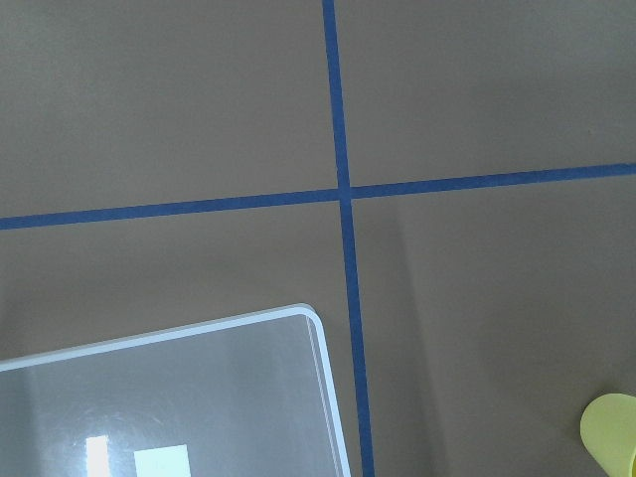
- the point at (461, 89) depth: 0.384 m
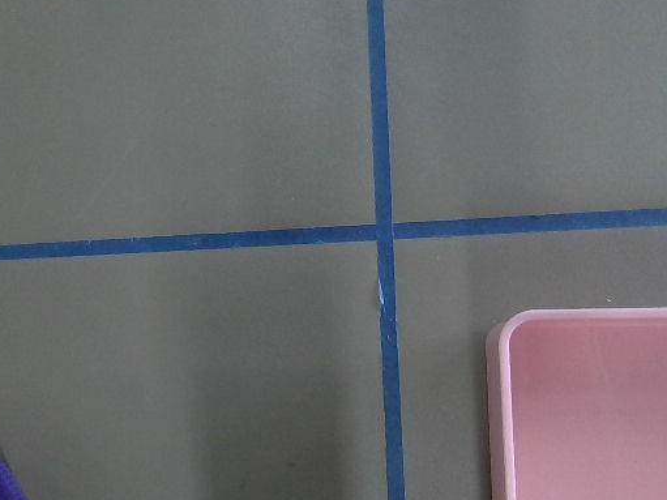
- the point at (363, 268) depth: 0.373 m
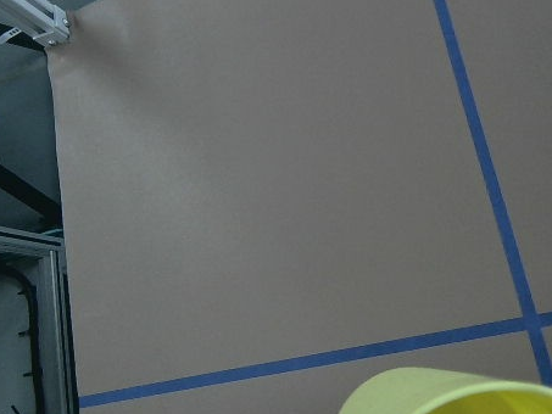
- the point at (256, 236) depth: 0.501 m
